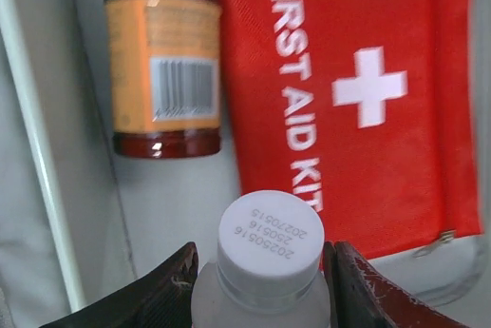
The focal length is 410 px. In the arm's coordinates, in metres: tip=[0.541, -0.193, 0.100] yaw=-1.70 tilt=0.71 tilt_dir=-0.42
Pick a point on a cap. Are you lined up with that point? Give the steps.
Cap: at (271, 225)
Spot straight below the gripper: (271, 250)
Offset right in the image ≈ -0.006 m
Offset up in the image ≈ 0.018 m
Image right, in the arm's axes = (cos(yaw), sin(yaw)) = (cos(-1.70), sin(-1.70)) = (-0.129, -0.992)
Image up, in the arm's axes = (-sin(yaw), cos(yaw)) = (0.992, -0.129)
Move = offset right * image right + offset up * image up = -0.006 * (-0.129, -0.992) + 0.018 * (0.992, -0.129) = (0.019, 0.004) m
New position = tip + move = (0.541, -0.193) + (0.019, 0.004) = (0.560, -0.189) m
Distance to move = sqrt(0.019^2 + 0.004^2) = 0.019 m
Lined up (within 0.02 m)? 0.019 < 0.02, so yes
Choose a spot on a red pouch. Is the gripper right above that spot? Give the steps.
Red pouch: at (347, 20)
Spot straight below the gripper: (271, 250)
Offset right in the image ≈ 0.044 m
Offset up in the image ≈ 0.091 m
Image right, in the arm's axes = (cos(yaw), sin(yaw)) = (cos(-1.70), sin(-1.70)) = (-0.129, -0.992)
Image up, in the arm's axes = (-sin(yaw), cos(yaw)) = (0.992, -0.129)
Move = offset right * image right + offset up * image up = 0.044 * (-0.129, -0.992) + 0.091 * (0.992, -0.129) = (0.085, -0.055) m
New position = tip + move = (0.541, -0.193) + (0.085, -0.055) = (0.626, -0.248) m
Distance to move = sqrt(0.085^2 + (-0.055)^2) = 0.101 m
Lined up (within 0.02 m)? 0.101 >= 0.02, so no
